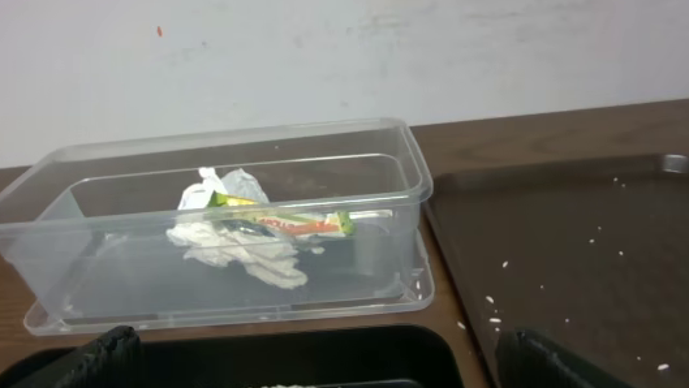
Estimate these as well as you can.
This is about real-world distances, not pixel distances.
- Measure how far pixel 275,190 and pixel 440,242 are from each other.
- Roughly 16.0 centimeters
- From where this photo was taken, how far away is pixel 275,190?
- Roughly 40.4 centimeters
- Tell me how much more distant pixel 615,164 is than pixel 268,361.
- Roughly 20.4 centimeters
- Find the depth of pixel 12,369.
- Roughly 24.1 centimeters
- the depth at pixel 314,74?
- Roughly 57.2 centimeters
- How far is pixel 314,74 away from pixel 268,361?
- Roughly 40.9 centimeters
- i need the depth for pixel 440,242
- Roughly 37.9 centimeters
